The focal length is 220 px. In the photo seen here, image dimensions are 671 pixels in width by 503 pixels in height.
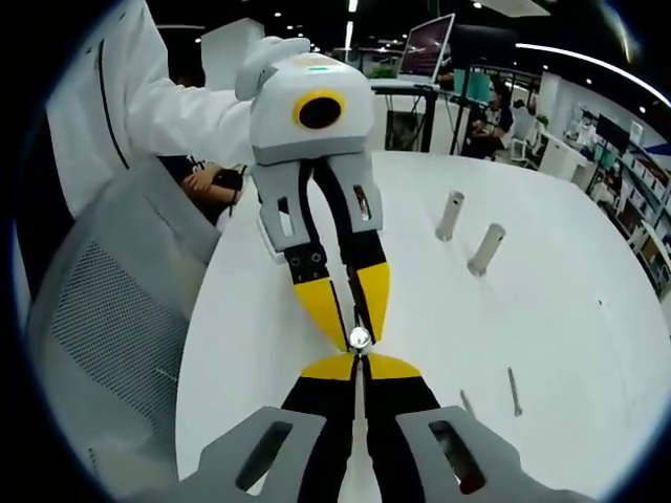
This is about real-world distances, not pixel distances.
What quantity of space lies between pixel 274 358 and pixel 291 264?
0.344 ft

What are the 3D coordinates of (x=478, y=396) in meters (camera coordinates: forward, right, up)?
(0.142, 0.112, -0.121)

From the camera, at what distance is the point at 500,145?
1618 mm

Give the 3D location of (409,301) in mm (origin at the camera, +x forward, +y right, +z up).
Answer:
(215, 60, -44)

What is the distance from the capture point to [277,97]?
0.278 feet

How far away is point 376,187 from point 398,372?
0.374 ft

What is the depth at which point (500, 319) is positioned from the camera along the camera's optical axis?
0.634 feet

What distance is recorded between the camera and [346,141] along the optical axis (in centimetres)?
12.8

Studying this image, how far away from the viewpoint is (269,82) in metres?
0.081

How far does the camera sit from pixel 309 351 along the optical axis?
0.180m

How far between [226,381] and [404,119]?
2094 millimetres

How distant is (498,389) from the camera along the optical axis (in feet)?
0.469

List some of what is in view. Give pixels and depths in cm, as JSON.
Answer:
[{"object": "cotter pin", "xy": [359, 349], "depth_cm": 12.5}]

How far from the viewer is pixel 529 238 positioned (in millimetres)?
285

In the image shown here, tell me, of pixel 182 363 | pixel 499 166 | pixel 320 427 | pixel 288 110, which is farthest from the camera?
pixel 499 166

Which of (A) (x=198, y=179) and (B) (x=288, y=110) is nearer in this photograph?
(B) (x=288, y=110)

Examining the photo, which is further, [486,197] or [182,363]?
[486,197]

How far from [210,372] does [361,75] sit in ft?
0.827
